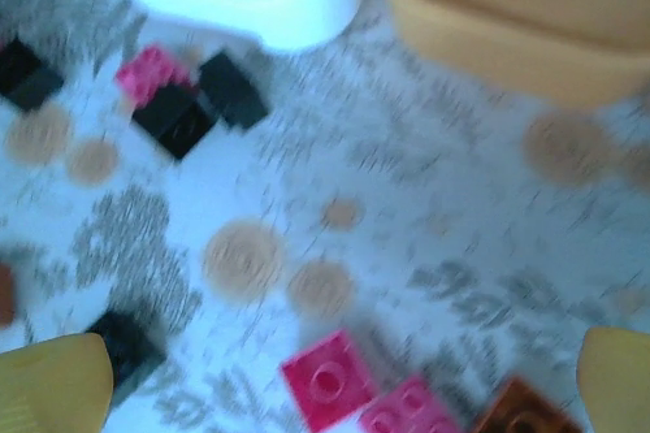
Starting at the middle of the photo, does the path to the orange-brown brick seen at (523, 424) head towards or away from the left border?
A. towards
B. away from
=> B
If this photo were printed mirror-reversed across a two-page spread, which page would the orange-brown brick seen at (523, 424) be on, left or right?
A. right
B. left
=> B
